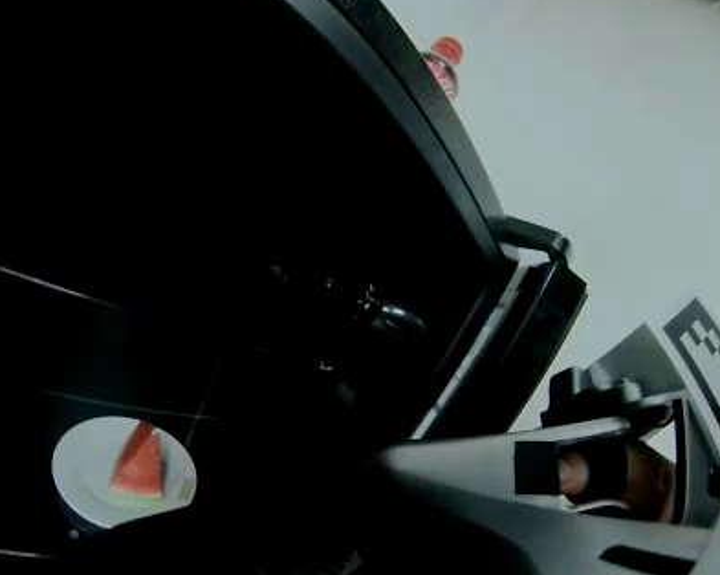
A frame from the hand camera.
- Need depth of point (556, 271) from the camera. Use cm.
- 18.3 cm
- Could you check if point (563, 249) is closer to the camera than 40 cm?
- yes
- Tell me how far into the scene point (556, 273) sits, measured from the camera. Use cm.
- 18.3 cm
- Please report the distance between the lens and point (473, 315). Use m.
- 0.210 m
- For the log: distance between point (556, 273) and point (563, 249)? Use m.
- 0.019 m
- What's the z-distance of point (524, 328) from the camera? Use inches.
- 7.2 in
